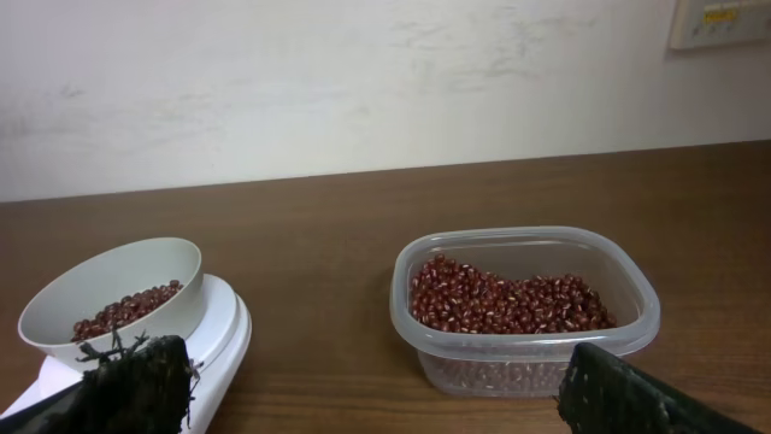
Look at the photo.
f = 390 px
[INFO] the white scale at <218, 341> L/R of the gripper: left
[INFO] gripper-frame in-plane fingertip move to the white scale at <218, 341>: left: 12.4 cm, down: 13.7 cm
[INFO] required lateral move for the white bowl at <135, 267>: left
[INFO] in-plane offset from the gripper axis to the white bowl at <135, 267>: left: 21.7 cm, down: 11.0 cm
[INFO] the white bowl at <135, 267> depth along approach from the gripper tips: 21.6 cm
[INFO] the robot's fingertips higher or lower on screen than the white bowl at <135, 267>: lower
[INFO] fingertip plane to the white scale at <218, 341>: 15.5 cm
